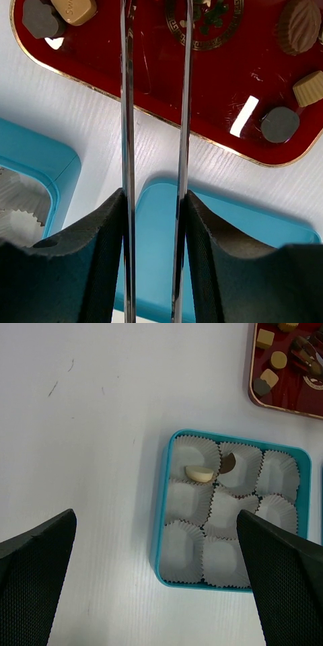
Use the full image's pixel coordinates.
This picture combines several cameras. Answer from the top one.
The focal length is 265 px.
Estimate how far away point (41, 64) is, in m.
0.187
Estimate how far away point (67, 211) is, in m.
0.258
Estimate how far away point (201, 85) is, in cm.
20.6
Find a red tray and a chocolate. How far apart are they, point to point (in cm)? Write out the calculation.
Red tray: at (239, 67), depth ≈ 19.9 cm
Chocolate: at (311, 87), depth ≈ 18.8 cm
Difference in the image plane ≈ 5.2 cm
Depth difference = 19.9 − 18.8 = 1.1 cm
Total distance = √(difference in the image plane² + depth difference²) = √(5.2² + 1.1²) = 5.3 cm
